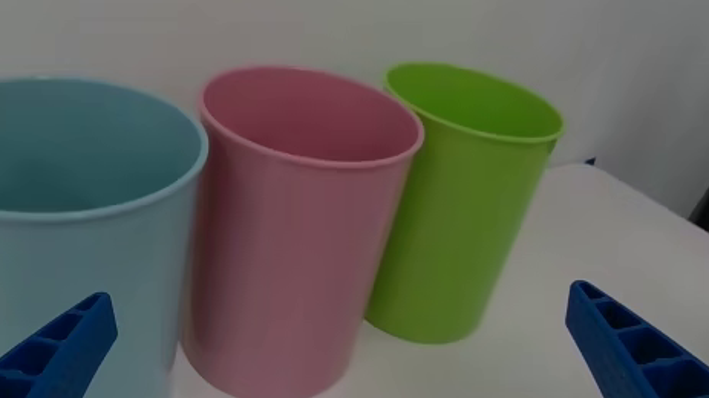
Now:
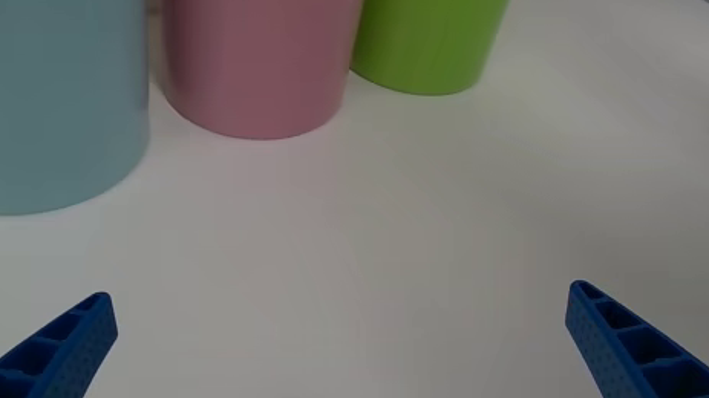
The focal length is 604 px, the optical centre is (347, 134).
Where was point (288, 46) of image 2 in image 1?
[309, 324]
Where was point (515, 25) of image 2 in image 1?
[511, 254]
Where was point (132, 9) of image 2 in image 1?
[174, 311]
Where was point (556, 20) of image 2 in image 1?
[549, 248]
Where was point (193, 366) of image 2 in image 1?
out of view
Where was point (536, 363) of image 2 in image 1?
out of view
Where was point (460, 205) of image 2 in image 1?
out of view
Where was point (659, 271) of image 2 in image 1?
out of view
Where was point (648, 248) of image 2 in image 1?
out of view
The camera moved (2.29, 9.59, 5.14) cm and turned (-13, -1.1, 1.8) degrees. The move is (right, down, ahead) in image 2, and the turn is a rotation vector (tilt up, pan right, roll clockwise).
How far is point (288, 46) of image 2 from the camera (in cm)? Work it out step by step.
Match in image 1: (309, 324)
Lens distortion: small
Corrected for the turn = (309, 324) rotated by (13, 1.1, -1.8) degrees = (326, 182)
Shift in y = 182 - 46 = 136 px
Pixels from centre = 182 - 134 = 48 px
Depth = (focal length * move down - pixels from centre * move ahead) / shift = (604 * 9.59 - 48 * 5.14) / 136 = (5792.36 - 246.72) / 136 = 5545.64 / 136 = 40.8 cm
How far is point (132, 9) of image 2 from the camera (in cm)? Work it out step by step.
Match in image 1: (174, 311)
Lens distortion: small
Corrected for the turn = (174, 311) rotated by (13, 1.1, -1.8) degrees = (196, 174)
Shift in y = 174 - 9 = 165 px
Pixels from centre = 174 - 134 = 40 px
Depth = (focal length * move down - pixels from centre * move ahead) / shift = (604 * 9.59 - 40 * 5.14) / 165 = (5792.36 - 205.6) / 165 = 5586.76 / 165 = 33.9 cm
